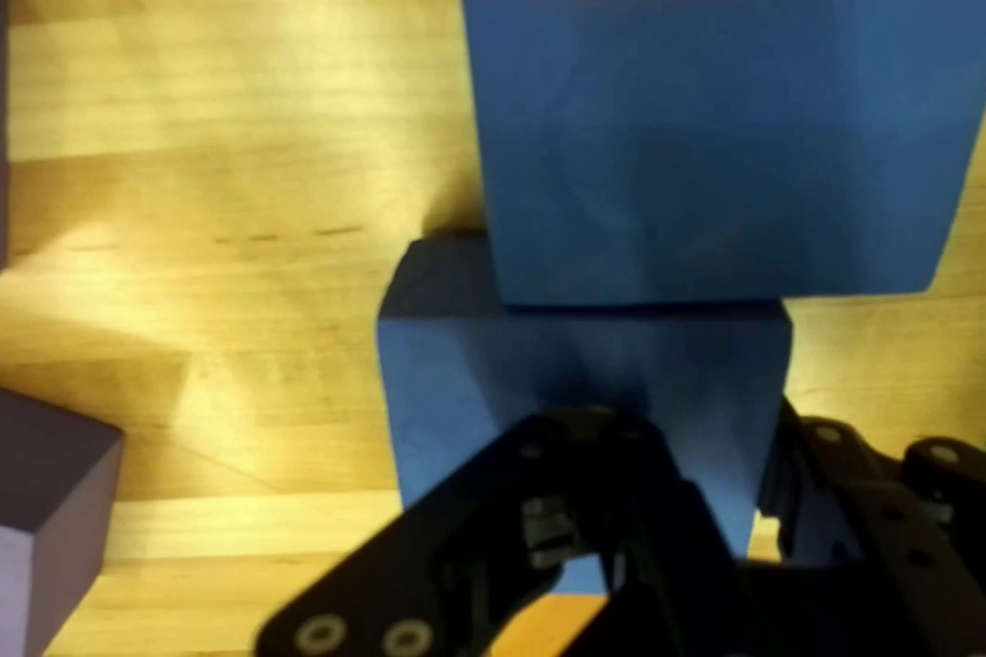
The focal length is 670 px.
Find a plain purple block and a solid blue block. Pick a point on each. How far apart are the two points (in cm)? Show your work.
Plain purple block: pixel (52, 448), depth ≈ 17.3 cm
Solid blue block: pixel (482, 363), depth ≈ 12.5 cm
Offset in the image plane ≈ 12.0 cm
Depth offset = 17.3 − 12.5 = 4.8 cm
Distance = √(offset in the image plane² + depth offset²) = √(12.0² + 4.8²) = 12.9 cm
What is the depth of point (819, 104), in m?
0.098
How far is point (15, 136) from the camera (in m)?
0.141
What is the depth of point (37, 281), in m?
0.161
